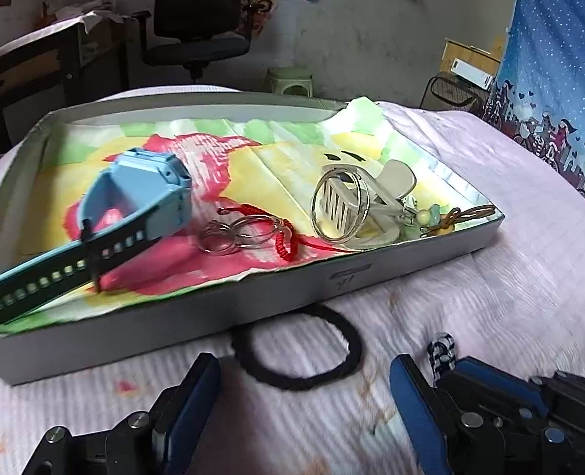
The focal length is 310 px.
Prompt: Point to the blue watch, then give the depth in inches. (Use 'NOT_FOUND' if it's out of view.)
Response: <108, 229>, 4.1 inches

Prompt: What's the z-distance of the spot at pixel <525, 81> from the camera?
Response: 34.3 inches

